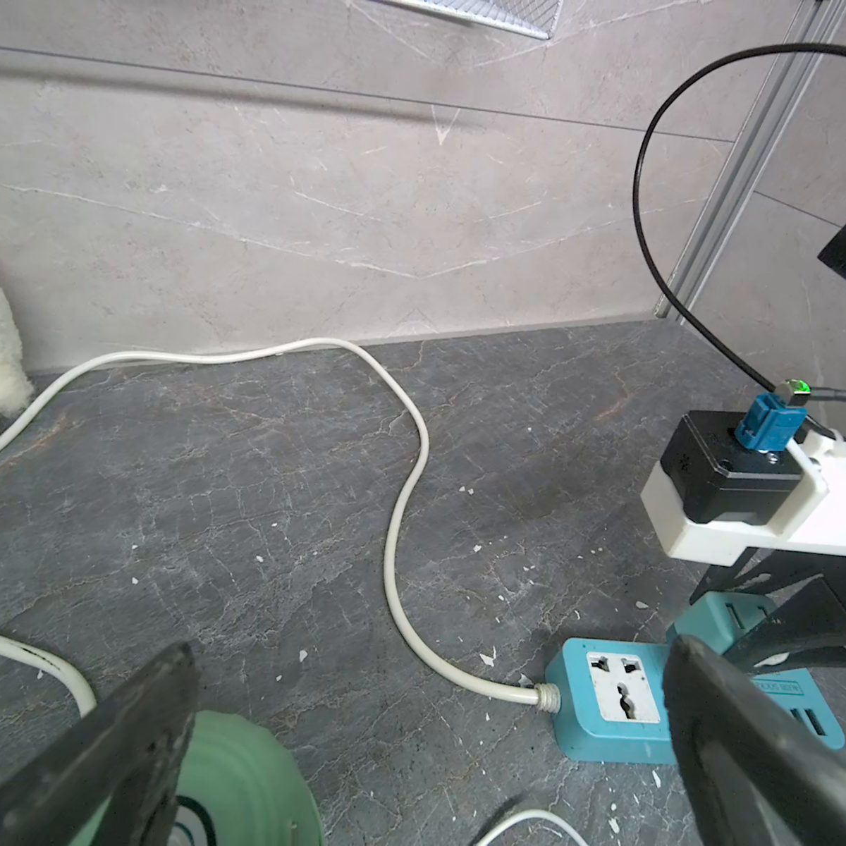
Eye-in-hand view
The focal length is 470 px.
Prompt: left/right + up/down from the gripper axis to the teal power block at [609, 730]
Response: Right by 9.4 cm and down by 16.8 cm.

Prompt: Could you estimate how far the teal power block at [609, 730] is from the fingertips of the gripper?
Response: 21.1 cm.

